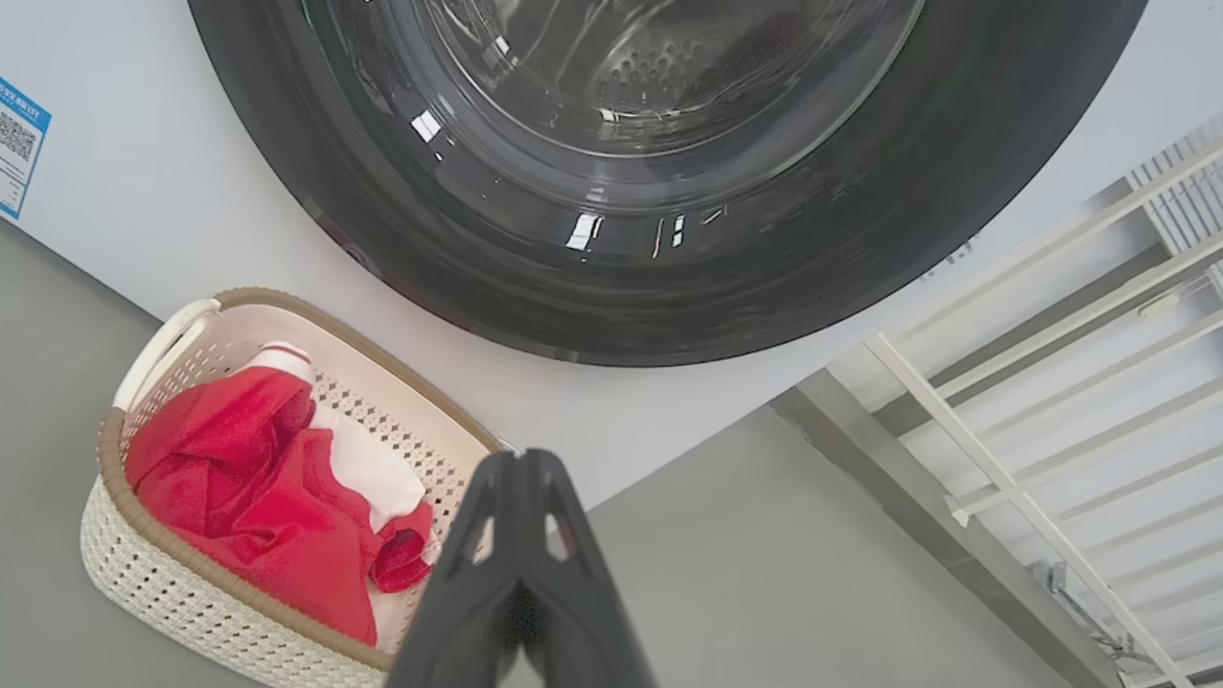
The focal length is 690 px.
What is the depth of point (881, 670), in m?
1.103
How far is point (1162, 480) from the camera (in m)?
1.576
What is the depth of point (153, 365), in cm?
39.8
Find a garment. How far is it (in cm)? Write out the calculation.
Pixel: (263, 474)
Opposite edges: (187, 390), (368, 584)
Apparent size = sqrt((368 - 187)^2 + (584 - 390)^2) = 265 px
True size ≈ 17.6 cm
Distance = focal length * true size / apparent size = 690 * 17.6 / 265 = 45.8 cm
